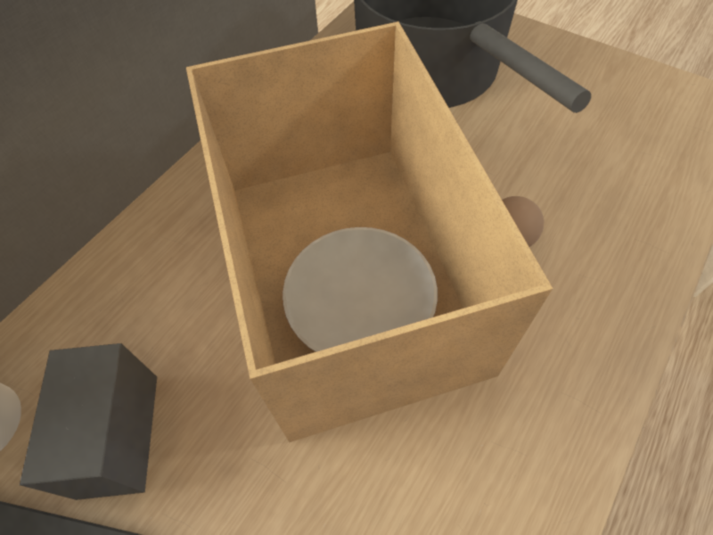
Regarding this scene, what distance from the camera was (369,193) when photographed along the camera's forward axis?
59.2 cm

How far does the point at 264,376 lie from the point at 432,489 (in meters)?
0.207

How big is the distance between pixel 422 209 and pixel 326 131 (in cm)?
13.5

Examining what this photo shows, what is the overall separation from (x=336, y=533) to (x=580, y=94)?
0.433m

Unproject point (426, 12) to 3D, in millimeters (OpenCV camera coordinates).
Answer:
(102, -373, 752)

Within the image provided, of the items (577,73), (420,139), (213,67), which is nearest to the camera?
(213,67)

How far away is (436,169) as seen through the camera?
0.480 meters

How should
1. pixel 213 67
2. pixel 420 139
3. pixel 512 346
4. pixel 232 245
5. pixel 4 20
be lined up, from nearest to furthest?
pixel 232 245 → pixel 512 346 → pixel 213 67 → pixel 420 139 → pixel 4 20

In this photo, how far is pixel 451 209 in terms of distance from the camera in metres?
0.468

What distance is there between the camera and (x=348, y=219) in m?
0.574

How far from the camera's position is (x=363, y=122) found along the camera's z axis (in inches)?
22.48

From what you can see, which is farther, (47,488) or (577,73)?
(577,73)

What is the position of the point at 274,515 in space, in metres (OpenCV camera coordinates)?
(-0.067, 0.204, 0.424)

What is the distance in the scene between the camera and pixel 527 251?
350 mm

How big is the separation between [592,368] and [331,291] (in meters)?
0.258

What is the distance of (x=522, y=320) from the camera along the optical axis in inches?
14.52

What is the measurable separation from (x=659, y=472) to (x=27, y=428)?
4.514 feet

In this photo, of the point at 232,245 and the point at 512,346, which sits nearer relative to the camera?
the point at 232,245

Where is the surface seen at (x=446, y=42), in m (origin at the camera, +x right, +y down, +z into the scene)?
(0.102, -0.253, 0.578)

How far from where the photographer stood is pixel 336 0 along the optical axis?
7.679ft

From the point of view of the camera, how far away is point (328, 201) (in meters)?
0.587

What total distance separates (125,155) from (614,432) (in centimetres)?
72.6

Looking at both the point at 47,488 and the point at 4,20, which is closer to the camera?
the point at 47,488
